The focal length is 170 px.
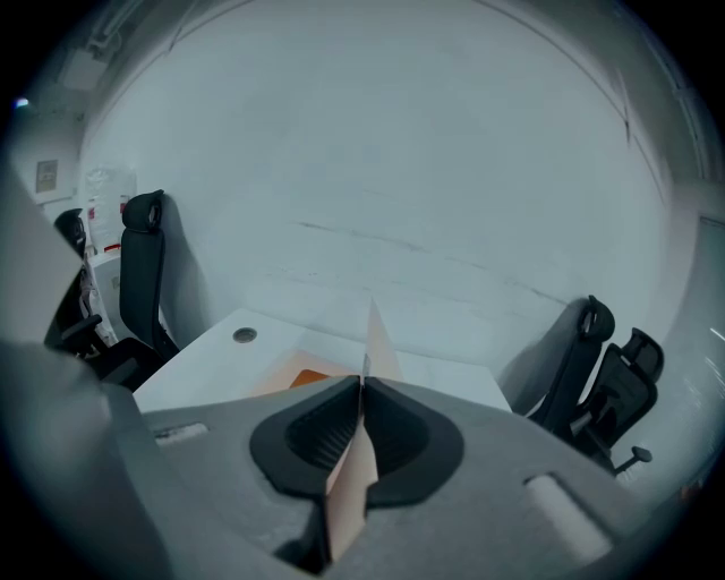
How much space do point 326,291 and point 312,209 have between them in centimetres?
23.0

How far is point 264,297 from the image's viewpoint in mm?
512

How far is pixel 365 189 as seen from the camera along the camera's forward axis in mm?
383

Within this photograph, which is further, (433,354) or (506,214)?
(433,354)

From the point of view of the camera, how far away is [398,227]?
0.409m

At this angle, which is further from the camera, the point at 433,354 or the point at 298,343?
the point at 433,354

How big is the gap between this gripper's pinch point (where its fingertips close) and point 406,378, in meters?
0.391

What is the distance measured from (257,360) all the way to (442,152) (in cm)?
68.4

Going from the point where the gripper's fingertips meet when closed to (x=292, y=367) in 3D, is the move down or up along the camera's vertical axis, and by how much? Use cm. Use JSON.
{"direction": "down", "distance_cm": 10.5}

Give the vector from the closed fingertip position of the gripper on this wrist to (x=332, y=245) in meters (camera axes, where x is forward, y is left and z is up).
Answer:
(0.333, 0.077, 0.170)

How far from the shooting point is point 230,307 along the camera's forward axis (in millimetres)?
541

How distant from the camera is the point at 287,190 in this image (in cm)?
39.4

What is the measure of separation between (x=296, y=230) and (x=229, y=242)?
249mm

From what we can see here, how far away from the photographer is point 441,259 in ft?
1.402

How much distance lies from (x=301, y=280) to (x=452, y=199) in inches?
18.13

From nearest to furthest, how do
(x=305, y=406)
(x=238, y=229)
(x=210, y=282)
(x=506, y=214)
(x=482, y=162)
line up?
(x=305, y=406)
(x=482, y=162)
(x=506, y=214)
(x=238, y=229)
(x=210, y=282)

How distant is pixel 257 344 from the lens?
0.407 meters

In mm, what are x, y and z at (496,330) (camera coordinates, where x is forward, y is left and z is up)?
(488, -449, -138)

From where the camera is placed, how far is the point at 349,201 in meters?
0.396

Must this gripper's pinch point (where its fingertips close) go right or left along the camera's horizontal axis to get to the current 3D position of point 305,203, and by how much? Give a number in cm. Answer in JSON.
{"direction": "left", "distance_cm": 14.6}

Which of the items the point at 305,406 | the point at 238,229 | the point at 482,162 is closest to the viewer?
the point at 305,406

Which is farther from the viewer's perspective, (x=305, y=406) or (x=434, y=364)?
(x=434, y=364)

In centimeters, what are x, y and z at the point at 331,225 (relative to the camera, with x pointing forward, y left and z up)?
(42.2, 8.5, 16.4)

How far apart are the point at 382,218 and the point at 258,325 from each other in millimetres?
471

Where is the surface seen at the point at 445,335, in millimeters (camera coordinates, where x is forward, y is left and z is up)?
(508, -261, -148)

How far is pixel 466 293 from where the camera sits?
45.4cm

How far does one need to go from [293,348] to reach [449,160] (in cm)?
63.2
